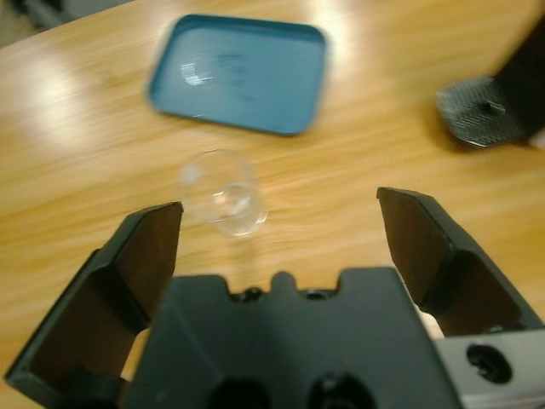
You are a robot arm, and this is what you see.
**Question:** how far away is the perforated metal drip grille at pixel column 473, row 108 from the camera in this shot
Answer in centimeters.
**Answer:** I'd estimate 28.6cm.

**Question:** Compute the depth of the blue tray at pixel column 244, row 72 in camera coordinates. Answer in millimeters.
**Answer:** It's roughly 355mm from the lens.

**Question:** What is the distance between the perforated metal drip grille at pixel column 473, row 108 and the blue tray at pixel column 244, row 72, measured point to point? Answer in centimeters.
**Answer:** I get 29.1cm.

